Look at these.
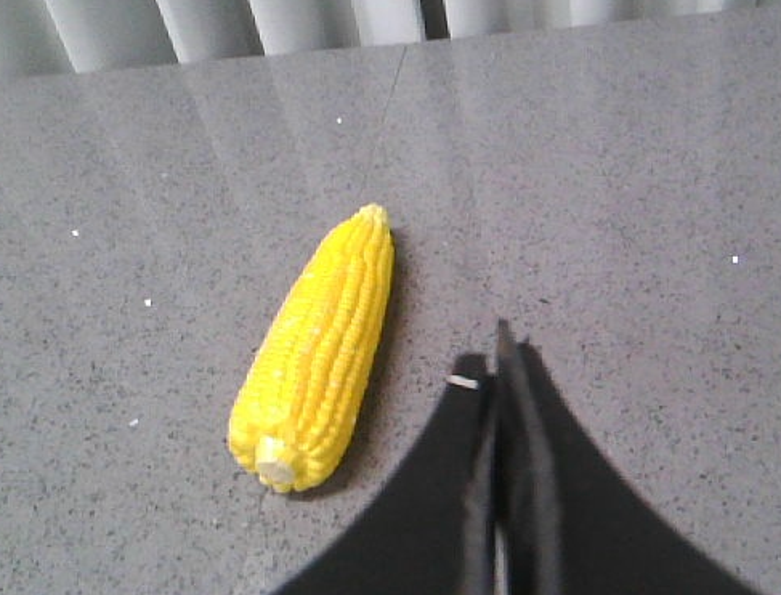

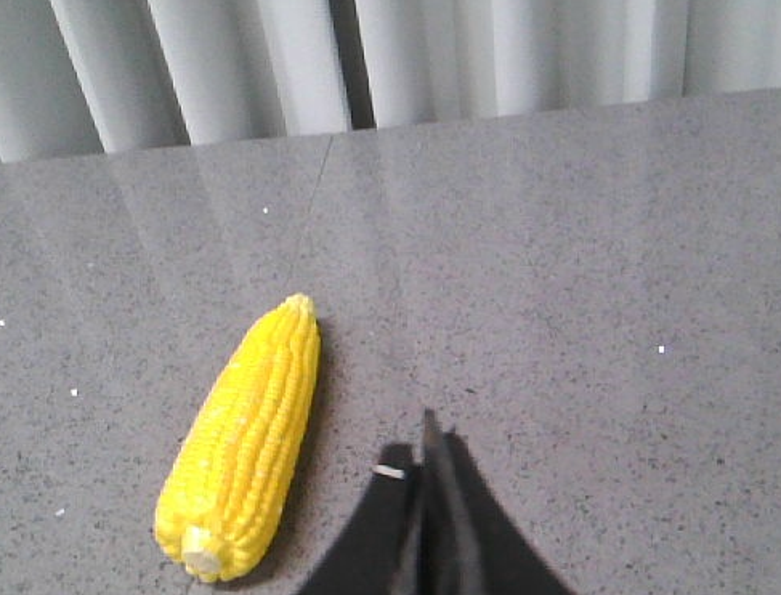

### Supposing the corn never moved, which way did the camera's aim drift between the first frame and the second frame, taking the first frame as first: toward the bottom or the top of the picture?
the top

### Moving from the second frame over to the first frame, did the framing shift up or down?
down

